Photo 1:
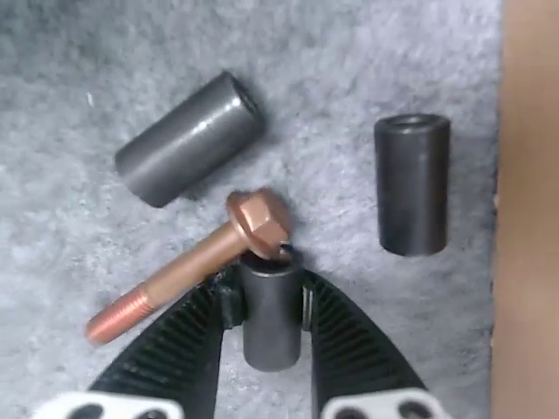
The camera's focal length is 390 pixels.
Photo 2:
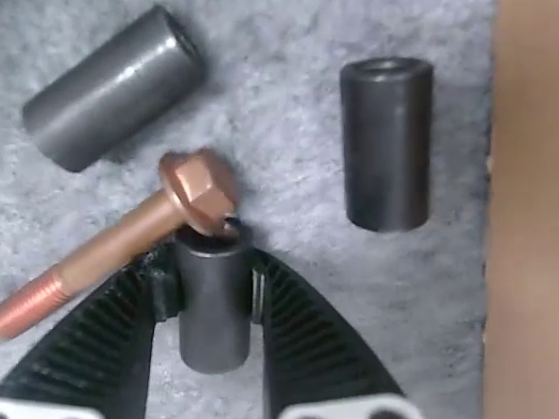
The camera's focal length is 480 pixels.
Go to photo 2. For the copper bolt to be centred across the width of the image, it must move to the right.
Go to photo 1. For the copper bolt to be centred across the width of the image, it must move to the right.
